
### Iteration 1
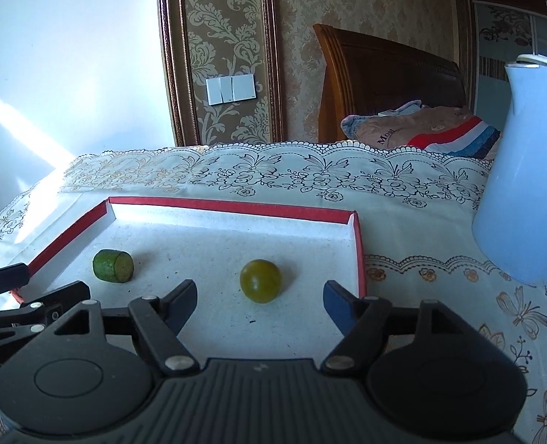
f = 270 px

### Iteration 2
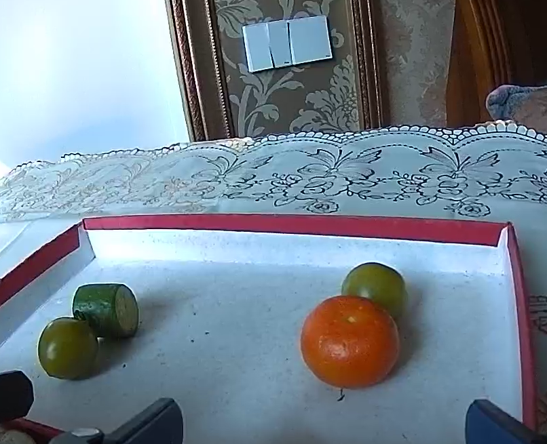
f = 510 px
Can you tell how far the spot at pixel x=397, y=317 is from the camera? 9.7 inches
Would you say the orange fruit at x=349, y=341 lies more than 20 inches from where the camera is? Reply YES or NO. NO
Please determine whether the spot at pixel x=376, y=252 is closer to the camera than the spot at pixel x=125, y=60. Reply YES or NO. YES
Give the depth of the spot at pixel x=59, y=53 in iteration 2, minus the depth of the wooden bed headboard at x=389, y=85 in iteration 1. -13.5 inches
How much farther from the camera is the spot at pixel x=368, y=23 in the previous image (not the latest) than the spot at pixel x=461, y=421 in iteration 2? 34.4 inches
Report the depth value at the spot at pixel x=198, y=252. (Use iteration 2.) 13.9 inches
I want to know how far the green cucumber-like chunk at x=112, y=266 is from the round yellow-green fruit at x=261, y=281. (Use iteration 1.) 5.5 inches
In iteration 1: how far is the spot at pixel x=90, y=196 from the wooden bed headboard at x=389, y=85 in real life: 52.6 inches
